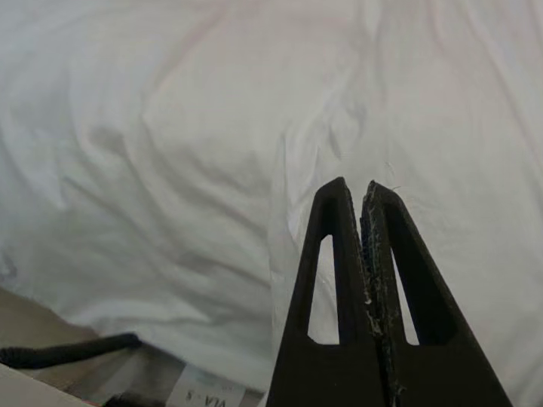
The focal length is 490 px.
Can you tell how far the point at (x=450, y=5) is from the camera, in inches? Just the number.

20.2

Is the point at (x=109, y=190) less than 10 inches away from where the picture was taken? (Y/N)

N

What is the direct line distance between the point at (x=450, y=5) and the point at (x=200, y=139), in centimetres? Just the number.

30.8

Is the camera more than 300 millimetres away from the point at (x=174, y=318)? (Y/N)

Y

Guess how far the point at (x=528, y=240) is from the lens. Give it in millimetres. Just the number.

375

